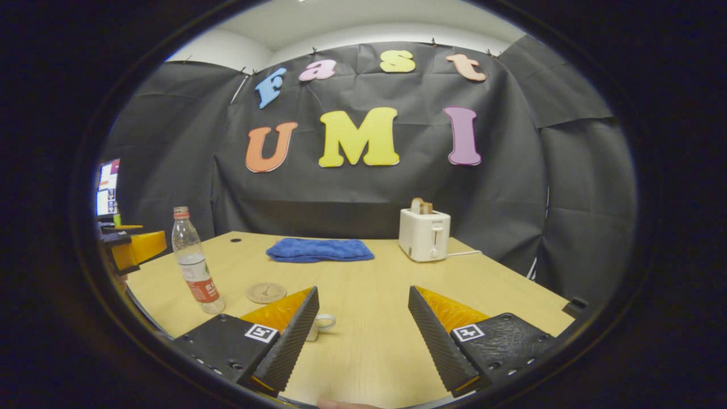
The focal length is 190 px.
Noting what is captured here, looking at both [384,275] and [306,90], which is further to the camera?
[306,90]

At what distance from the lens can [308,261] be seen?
0.54m

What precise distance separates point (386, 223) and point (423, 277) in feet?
1.25

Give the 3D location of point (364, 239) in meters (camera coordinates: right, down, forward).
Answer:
(0.023, 0.086, 0.814)

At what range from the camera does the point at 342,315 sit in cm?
29.0

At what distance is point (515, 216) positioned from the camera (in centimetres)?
62.7

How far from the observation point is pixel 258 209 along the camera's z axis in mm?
840

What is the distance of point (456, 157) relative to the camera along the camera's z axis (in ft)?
2.11

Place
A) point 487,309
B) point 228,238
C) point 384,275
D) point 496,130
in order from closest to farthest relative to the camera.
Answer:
point 487,309 < point 384,275 < point 496,130 < point 228,238

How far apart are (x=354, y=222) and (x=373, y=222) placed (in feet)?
0.27

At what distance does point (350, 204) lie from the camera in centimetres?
77.8

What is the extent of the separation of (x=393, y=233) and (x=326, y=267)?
0.38 metres

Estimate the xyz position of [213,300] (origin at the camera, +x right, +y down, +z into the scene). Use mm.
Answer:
(-243, 149, 210)

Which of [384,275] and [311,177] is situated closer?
[384,275]

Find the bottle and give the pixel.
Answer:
(192, 264)

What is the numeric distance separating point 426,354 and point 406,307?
13.3 cm

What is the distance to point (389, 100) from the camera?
26.44 inches

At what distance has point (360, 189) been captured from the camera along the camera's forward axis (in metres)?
0.76
